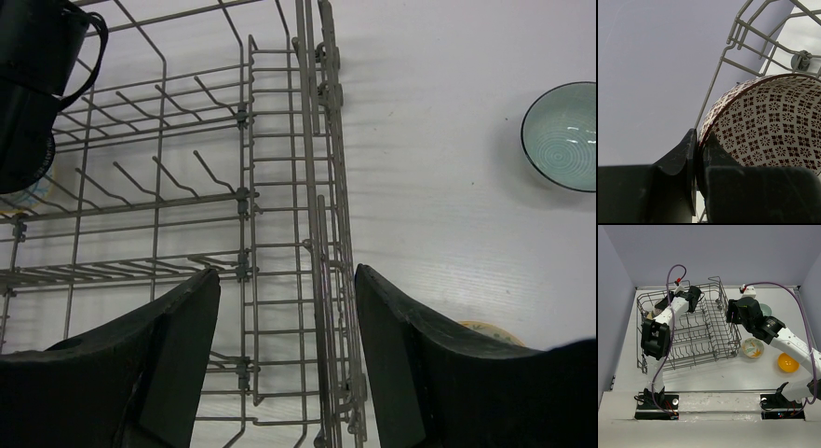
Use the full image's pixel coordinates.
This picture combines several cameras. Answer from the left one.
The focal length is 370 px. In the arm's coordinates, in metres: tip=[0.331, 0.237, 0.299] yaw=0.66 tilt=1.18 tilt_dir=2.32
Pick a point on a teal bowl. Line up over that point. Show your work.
Teal bowl: at (568, 135)
Spot straight below the gripper: (342, 312)
Gap right in the image ≈ 0.239 m
Gap up in the image ≈ 0.171 m
Image right, in the arm's axes = (cos(yaw), sin(yaw)) = (cos(0.66), sin(0.66)) = (0.790, 0.613)
Image up, in the arm's axes = (-sin(yaw), cos(yaw)) = (-0.613, 0.790)
Move = gap right × image right + gap up × image up = 0.239 × (0.790, 0.613) + 0.171 × (-0.613, 0.790) = (0.084, 0.282) m
Goal = tip + move = (0.331, 0.237) + (0.084, 0.282) = (0.415, 0.519) m
Length of the move = √(0.084² + 0.282²) = 0.294 m
Already lined up (within 0.02 m)? 0.294 ≥ 0.02, so no
